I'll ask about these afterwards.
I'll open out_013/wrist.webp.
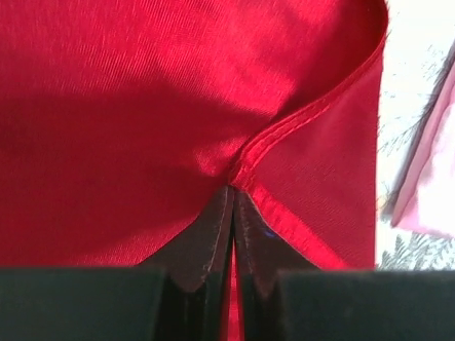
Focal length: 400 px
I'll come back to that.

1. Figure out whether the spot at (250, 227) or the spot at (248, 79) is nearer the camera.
the spot at (250, 227)
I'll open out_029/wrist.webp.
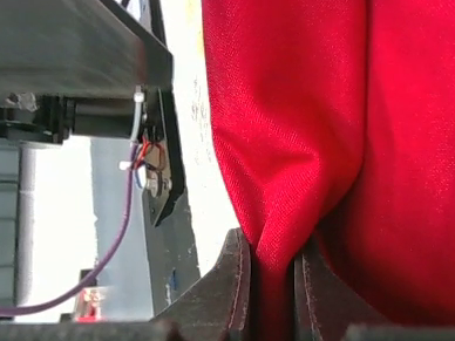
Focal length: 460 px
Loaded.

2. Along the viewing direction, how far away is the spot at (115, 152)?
58.7 centimeters
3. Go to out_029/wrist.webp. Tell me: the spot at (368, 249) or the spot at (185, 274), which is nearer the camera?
the spot at (368, 249)
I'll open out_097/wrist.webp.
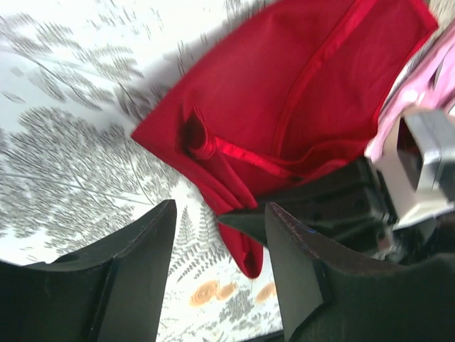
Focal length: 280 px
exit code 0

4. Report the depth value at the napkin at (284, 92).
22.5 centimeters
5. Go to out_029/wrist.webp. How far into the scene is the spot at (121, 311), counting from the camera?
52.3 centimeters
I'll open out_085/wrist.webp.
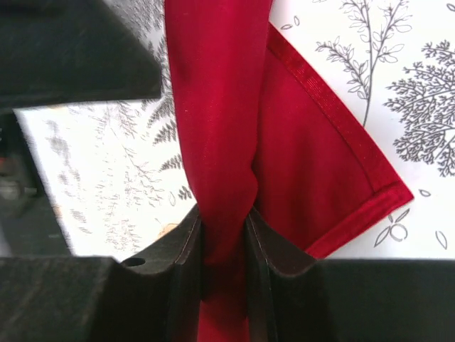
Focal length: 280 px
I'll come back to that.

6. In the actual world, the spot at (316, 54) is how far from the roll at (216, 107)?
5.3 centimeters
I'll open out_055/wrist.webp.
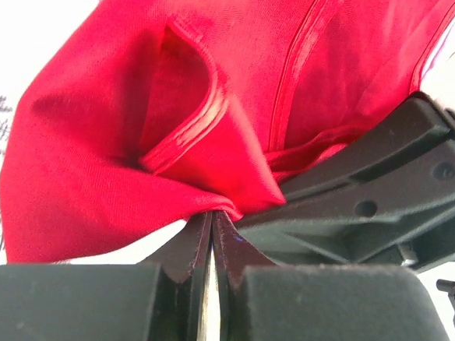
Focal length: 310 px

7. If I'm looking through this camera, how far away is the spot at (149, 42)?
10.2 centimeters
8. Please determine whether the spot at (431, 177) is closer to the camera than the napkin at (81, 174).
no
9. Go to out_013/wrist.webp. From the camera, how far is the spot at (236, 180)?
15.0 centimeters
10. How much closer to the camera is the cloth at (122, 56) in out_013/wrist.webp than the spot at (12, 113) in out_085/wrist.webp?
16.9 centimeters
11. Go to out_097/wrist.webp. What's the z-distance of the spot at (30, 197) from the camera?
15.1 centimeters
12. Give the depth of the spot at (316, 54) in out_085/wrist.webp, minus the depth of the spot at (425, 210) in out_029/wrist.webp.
2.3 centimeters
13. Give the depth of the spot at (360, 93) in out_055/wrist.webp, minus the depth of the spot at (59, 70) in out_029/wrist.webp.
9.8 centimeters
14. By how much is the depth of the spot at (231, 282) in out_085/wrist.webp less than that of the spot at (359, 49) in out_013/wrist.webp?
2.4 centimeters
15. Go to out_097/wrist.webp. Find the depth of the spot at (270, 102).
22.2 centimeters
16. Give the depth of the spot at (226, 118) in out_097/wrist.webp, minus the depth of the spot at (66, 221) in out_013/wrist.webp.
7.4 centimeters
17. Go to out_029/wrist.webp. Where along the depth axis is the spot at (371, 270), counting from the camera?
12.2 centimeters
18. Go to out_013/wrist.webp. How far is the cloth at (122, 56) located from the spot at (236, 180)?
6.1 centimeters
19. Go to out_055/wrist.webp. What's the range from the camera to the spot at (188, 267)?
7.4 centimeters
